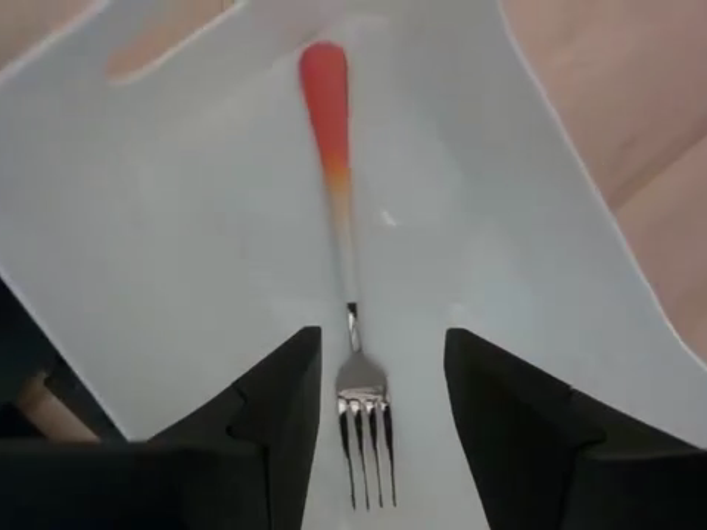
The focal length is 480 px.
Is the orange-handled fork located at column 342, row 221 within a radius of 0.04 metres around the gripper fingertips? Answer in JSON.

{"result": false}

